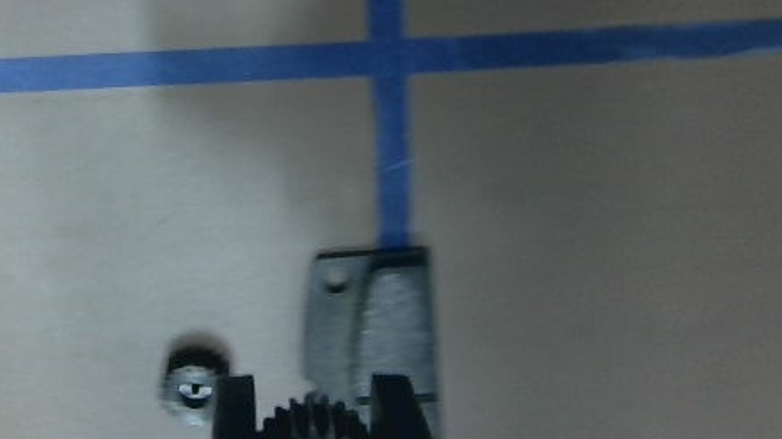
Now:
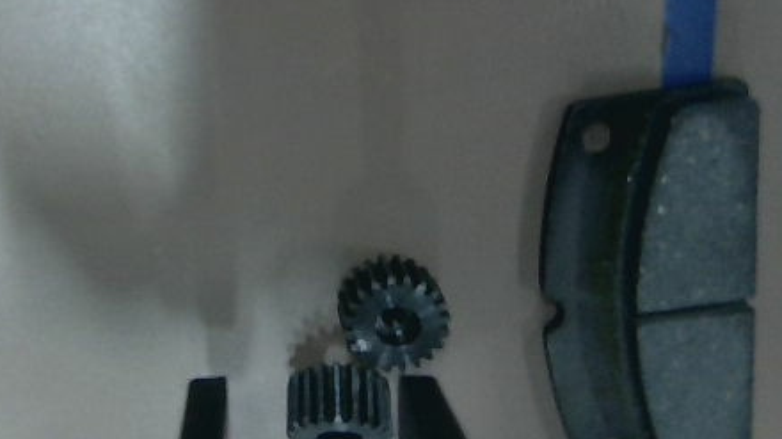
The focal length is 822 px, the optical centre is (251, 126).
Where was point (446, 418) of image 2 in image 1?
on the gripper
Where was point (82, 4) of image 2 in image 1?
out of view
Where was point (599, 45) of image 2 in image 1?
[332, 220]
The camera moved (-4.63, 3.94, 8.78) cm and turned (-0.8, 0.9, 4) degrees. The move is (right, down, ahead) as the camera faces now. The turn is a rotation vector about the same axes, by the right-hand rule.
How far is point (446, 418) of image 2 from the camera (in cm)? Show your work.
In image 1: it moves with the camera, so can't triangulate
Depth by eye ≈ 13.9 cm
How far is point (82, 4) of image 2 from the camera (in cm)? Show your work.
In image 1: out of view, so can't triangulate
Depth by eye ≈ 15.7 cm
